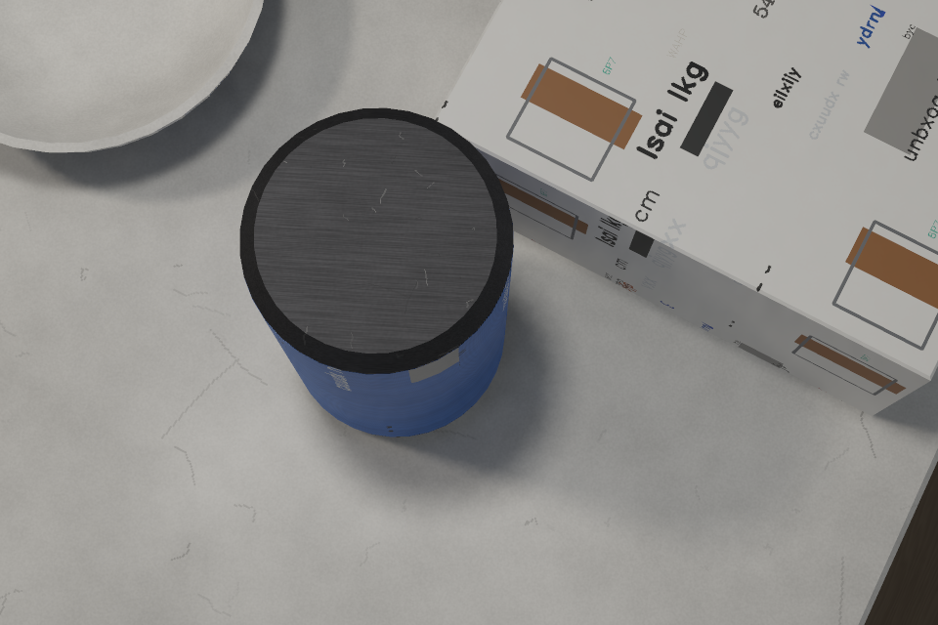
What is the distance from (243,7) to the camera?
1.655 ft

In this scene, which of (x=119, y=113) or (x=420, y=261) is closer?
(x=420, y=261)

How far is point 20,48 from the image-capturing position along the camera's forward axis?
520 mm

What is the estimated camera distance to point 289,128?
1.702 ft

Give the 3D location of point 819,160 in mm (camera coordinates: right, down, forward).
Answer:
(97, -42, 446)

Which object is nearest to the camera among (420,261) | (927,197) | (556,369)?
(420,261)

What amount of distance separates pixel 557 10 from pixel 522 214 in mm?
65

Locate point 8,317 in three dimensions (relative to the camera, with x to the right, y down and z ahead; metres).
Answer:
(-0.144, 0.002, 0.506)

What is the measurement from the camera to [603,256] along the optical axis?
0.485 m

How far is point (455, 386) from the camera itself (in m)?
0.436

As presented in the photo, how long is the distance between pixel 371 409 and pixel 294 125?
120 millimetres

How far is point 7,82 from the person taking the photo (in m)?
0.514

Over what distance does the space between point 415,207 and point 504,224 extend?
2.2cm

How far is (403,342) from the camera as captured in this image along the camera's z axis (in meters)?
0.380

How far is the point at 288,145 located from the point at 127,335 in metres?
0.137

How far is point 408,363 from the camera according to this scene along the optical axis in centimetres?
38.2

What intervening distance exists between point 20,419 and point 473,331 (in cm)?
18.3

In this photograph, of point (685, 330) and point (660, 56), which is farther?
point (685, 330)

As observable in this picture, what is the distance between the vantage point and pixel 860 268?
0.440 meters

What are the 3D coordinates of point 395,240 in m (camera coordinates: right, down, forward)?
(-0.018, -0.017, 0.385)

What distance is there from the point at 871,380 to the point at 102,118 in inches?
9.77

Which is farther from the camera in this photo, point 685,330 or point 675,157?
point 685,330

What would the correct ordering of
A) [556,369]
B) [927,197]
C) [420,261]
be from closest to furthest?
[420,261] → [927,197] → [556,369]
